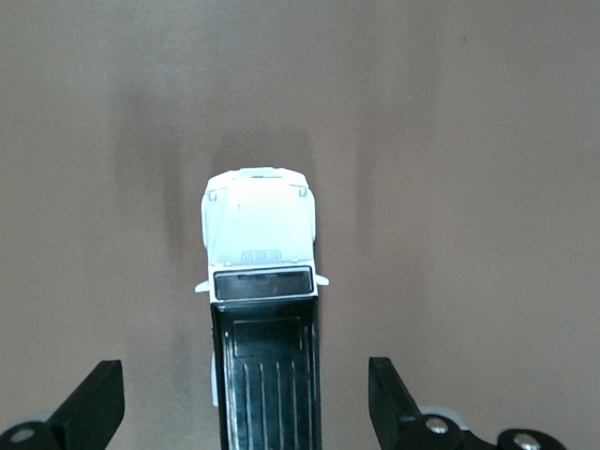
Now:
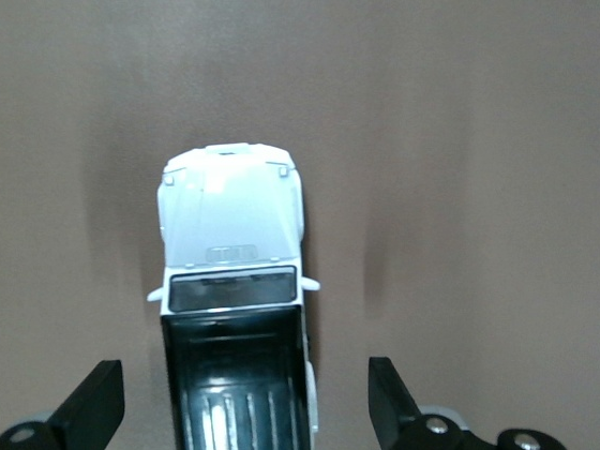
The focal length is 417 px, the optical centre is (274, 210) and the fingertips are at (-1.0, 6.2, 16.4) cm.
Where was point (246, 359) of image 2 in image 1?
[274, 337]
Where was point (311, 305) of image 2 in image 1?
[320, 295]
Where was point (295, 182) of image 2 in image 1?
[310, 201]
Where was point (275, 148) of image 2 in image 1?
[295, 172]
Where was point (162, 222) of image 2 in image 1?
[205, 230]
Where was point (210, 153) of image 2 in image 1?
[244, 175]
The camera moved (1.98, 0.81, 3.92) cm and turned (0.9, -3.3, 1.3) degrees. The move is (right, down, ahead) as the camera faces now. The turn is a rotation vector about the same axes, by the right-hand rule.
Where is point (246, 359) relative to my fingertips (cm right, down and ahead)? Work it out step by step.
Same point in image 1: (274, 337)
Lens distortion: small
With the camera's turn undone = (274, 337) rotated by (-0.9, 3.3, -1.3) degrees = (301, 344)
Shift in x = 301 - 246 = 55 px
Pixels from centre = 301 - 274 = 27 px
Depth = (focal length * move right - pixels from centre * move ahead) / shift = (417 * 1.98 - 27 * 3.92) / 55 = (825.66 - 105.84) / 55 = 719.82 / 55 = 13.1 cm
Right of the camera = (x - centre x) * depth / focal length = (246 - 274) * 13.1 / 417 = -0.9 cm
Down from the camera = (y - centre y) * depth / focal length = (359 - 210) * 13.1 / 417 = 4.7 cm
Offset = (right, down, depth) - fingertips = (-0.9, 4.7, 13.1) - (-1.0, 6.2, 16.4) = (0.1, -1.5, -3.3) cm
Between the fingers? maybe
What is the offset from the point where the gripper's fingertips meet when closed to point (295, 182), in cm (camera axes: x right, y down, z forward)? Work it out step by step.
Same point in image 1: (310, 201)
Lens distortion: small
With the camera's turn undone = (310, 201) rotated by (-0.9, 3.3, -1.3) degrees = (334, 206)
Shift in x = 334 - 295 = 39 px
Pixels from centre = 334 - 274 = 60 px
Depth = (focal length * move right - pixels from centre * move ahead) / shift = (417 * 1.98 - 60 * 3.92) / 39 = (825.66 - 235.2) / 39 = 590.46 / 39 = 15.1 cm
Right of the camera = (x - centre x) * depth / focal length = (295 - 274) * 15.1 / 417 = 0.8 cm
Down from the camera = (y - centre y) * depth / focal length = (182 - 210) * 15.1 / 417 = -1.0 cm
Offset = (right, down, depth) - fingertips = (0.8, -1.0, 15.1) - (-1.0, 6.2, 16.4) = (1.8, -7.2, -1.3) cm
Between the fingers? no
